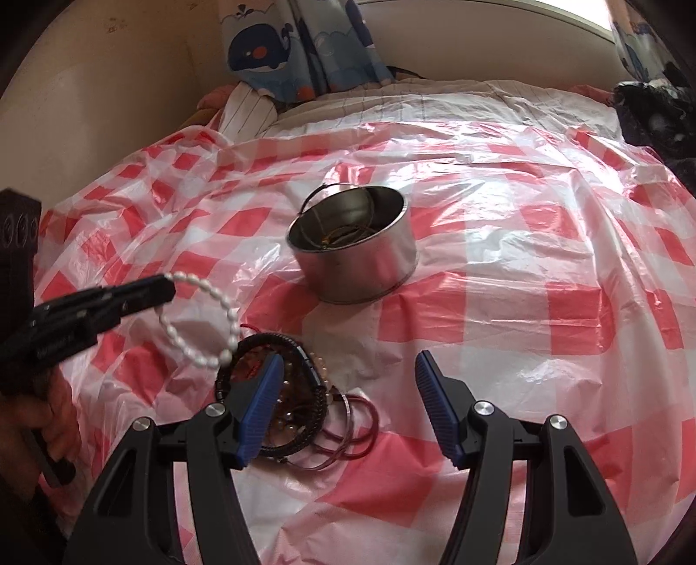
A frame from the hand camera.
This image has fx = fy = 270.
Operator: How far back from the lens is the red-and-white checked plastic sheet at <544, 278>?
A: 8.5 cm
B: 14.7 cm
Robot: B
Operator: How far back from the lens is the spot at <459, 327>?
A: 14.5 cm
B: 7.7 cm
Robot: A
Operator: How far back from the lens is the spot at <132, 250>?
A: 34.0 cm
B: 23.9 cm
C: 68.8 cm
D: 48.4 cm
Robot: A
